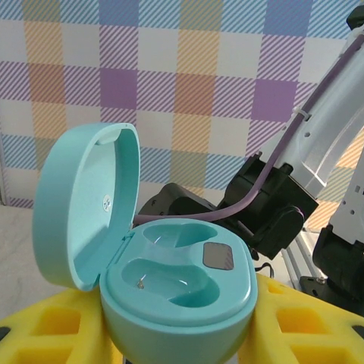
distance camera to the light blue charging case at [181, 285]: 81 mm
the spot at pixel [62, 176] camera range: 64 mm
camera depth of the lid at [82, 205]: 88 mm
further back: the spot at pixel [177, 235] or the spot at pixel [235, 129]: The spot at pixel [235, 129]
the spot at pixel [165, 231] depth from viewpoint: 107 mm
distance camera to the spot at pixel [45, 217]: 63 mm
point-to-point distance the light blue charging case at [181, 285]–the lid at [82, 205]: 37 mm
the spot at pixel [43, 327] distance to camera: 70 mm
